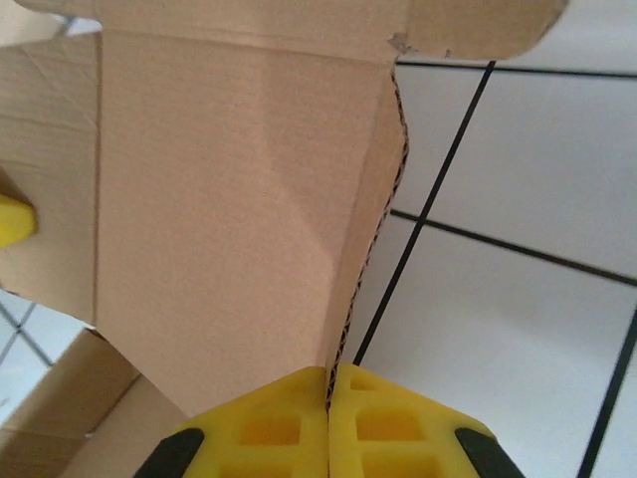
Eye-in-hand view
The distance from the camera to the spot at 607,192 comes out to 17.6 cm.
The spot at 248,441 and the spot at 478,350 differ in depth, and the closer of them is the spot at 248,441.
The spot at 75,232 has a depth from the camera of 18.9 cm.
In camera coordinates, the spot at 42,332 has a depth of 32.9 cm.
The spot at 410,240 has a depth from the camera of 21.0 cm.
The depth of the spot at 501,306 is 17.9 cm.
The real-world distance between the spot at 478,350 and the spot at 42,332 is approximately 34.2 cm.
